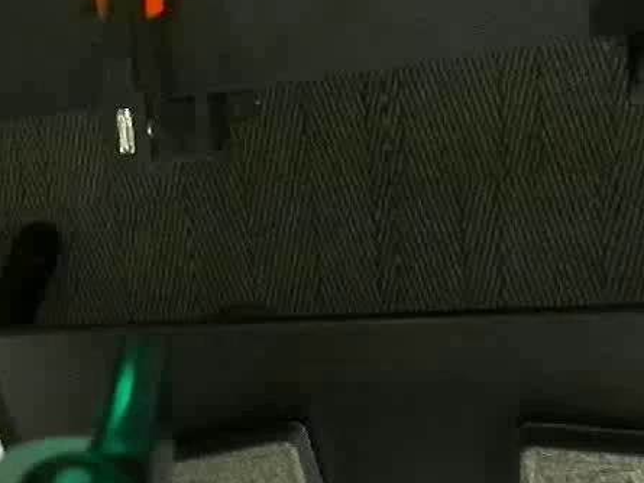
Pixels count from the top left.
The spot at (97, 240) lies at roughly one hundred forty-four centimetres from the camera.
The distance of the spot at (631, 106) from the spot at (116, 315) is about seventy-two centimetres.
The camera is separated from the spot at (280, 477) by fifty-three centimetres.
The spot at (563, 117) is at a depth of one hundred twenty-nine centimetres.
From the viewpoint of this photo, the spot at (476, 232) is one hundred thirty-three centimetres away.
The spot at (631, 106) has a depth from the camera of one hundred twenty-seven centimetres.
